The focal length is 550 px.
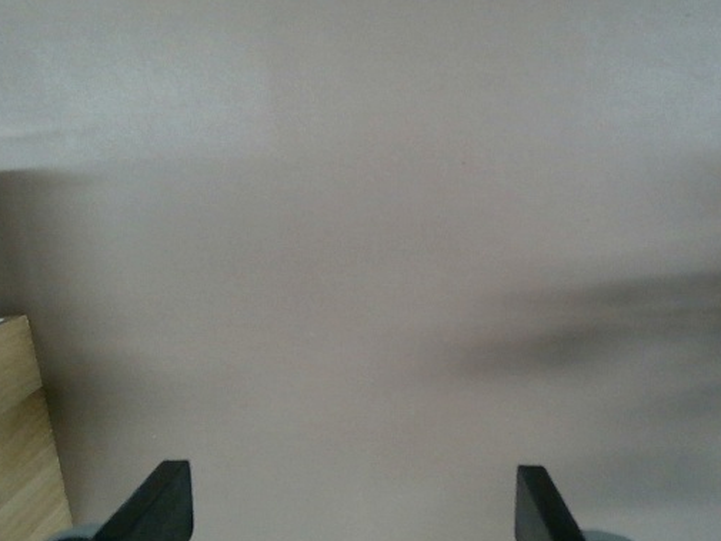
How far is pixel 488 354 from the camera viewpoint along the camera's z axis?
53.6cm

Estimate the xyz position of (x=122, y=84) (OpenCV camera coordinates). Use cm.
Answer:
(-21.2, -16.5, 50.5)

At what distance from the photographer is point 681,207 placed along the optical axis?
0.499m

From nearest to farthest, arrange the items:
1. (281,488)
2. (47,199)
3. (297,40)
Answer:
(297,40), (47,199), (281,488)

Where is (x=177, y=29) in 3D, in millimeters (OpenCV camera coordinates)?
(-159, -211, 493)

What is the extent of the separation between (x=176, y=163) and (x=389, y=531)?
0.429 meters

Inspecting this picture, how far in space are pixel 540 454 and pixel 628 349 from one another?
0.459ft

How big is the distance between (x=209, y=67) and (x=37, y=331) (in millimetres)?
306

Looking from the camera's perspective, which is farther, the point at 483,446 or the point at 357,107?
the point at 483,446

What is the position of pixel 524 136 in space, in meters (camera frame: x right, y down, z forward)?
(0.150, -0.122, 0.495)

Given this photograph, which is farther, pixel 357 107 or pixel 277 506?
pixel 277 506

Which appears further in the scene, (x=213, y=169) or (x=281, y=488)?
(x=281, y=488)

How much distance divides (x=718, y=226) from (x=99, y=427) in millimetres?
640

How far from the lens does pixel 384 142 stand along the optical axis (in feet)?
1.648

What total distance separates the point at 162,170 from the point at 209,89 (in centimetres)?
8.6

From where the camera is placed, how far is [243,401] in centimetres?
55.9

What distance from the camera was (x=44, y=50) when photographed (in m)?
0.503

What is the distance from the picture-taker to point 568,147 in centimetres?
49.5

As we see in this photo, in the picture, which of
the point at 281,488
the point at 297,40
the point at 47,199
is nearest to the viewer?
the point at 297,40

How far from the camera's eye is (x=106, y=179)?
0.522 meters

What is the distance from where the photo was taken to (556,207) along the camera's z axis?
50.6 centimetres

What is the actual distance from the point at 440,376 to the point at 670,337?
0.755ft

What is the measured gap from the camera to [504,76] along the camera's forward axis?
1.593 ft
